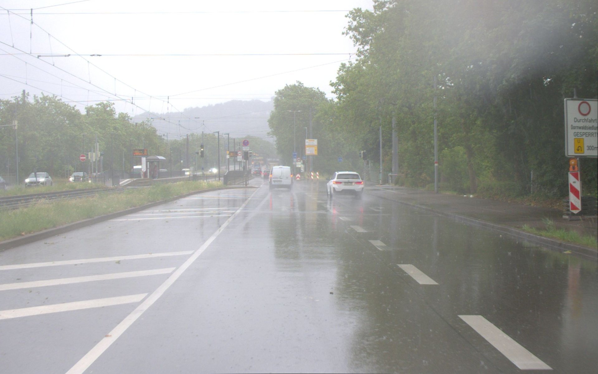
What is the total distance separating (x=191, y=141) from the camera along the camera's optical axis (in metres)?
18.8

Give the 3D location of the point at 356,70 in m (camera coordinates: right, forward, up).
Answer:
(1.03, 18.61, 1.95)

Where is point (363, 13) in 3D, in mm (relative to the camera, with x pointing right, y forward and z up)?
(1159, 18530, 2928)

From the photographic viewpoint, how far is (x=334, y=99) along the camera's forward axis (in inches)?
734

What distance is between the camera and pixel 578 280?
2848 centimetres

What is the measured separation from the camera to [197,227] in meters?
18.8

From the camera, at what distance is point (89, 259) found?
18953 millimetres

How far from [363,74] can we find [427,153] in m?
1.77

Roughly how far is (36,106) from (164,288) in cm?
666

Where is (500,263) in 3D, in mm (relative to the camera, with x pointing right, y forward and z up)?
(3494, 18307, -1367)

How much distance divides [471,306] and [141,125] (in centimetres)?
648

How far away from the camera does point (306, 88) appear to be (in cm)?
1861

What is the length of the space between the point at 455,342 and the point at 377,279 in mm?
1712

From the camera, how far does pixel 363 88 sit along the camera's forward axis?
61.1ft

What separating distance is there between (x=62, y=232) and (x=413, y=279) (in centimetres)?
852

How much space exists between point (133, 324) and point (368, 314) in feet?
28.4

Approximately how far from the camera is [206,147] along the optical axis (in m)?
18.7

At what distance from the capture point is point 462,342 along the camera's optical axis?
18.3m
